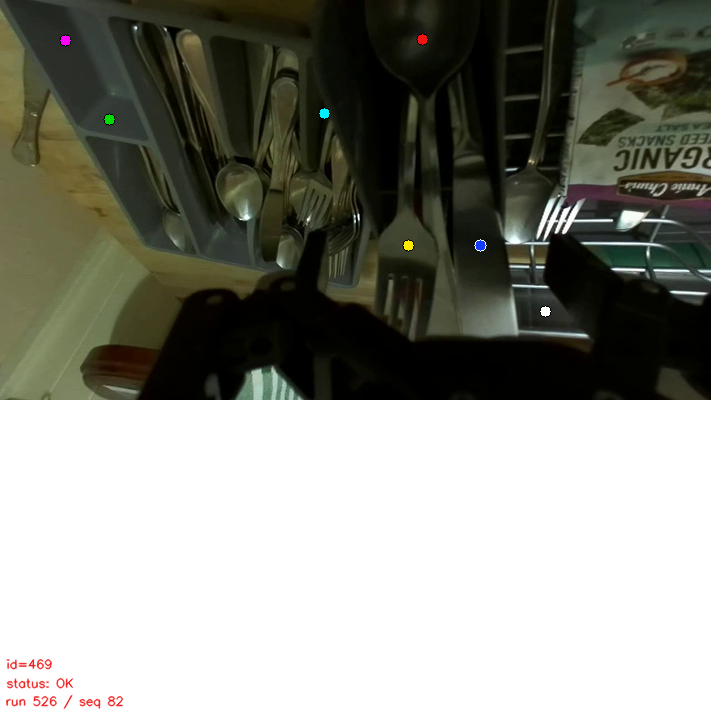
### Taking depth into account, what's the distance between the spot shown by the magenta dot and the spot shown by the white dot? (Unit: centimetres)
about 42.3cm

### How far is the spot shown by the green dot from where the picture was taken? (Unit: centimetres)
about 34.4cm

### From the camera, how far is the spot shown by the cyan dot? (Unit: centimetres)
about 32.0cm

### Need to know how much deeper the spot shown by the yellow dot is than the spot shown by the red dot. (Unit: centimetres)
about 3.1cm

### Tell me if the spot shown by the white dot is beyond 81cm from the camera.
nope

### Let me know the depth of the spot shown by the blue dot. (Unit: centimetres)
about 16.1cm

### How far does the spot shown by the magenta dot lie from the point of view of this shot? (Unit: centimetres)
about 30.1cm

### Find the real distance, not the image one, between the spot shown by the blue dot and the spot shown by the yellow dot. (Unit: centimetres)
about 3.0cm

